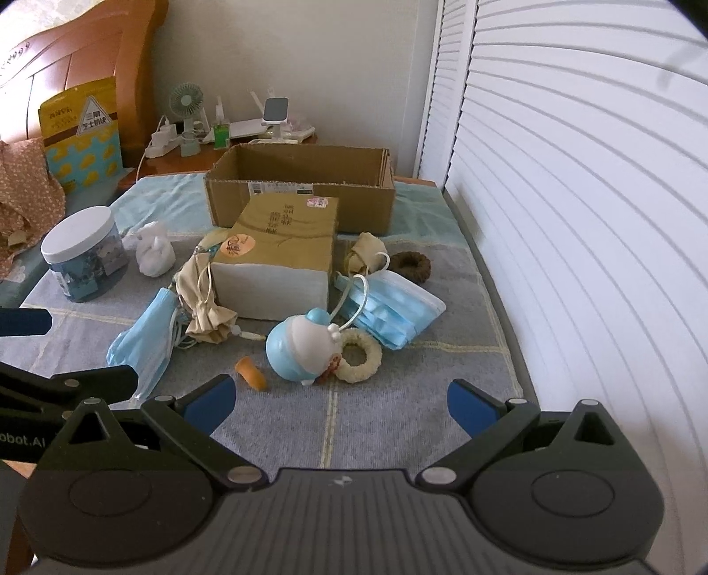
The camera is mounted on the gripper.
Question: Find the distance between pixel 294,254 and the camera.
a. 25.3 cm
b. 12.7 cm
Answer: a

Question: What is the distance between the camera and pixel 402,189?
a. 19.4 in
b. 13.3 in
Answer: a

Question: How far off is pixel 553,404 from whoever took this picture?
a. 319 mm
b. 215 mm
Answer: b

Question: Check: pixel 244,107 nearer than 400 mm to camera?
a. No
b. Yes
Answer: a

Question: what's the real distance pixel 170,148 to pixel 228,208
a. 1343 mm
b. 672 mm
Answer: b

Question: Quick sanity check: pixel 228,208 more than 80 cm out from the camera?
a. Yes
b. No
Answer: b

